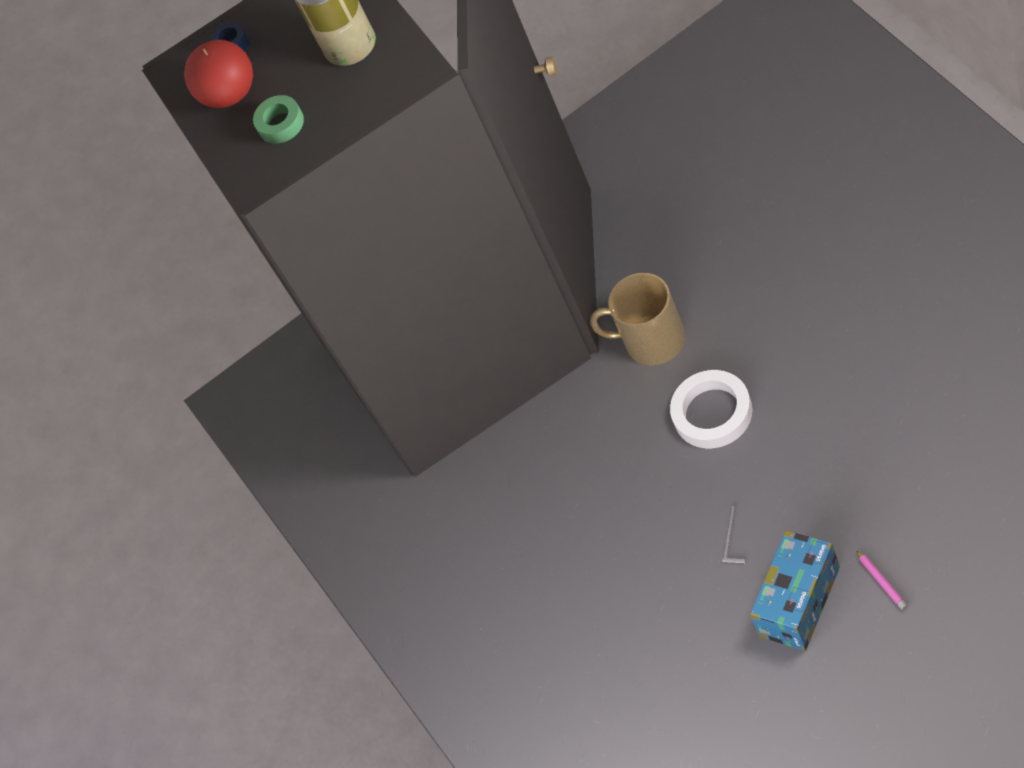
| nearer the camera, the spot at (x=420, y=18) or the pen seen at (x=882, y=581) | the pen seen at (x=882, y=581) |
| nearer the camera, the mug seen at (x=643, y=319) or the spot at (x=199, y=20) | the mug seen at (x=643, y=319) |
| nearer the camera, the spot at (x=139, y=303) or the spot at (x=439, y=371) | the spot at (x=439, y=371) |
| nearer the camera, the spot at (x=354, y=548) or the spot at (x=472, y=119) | the spot at (x=472, y=119) |
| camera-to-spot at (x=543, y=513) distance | 9.9 ft |
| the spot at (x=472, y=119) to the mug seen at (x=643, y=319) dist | 1.9 ft |
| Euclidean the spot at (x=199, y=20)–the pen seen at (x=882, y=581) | 8.2 ft |
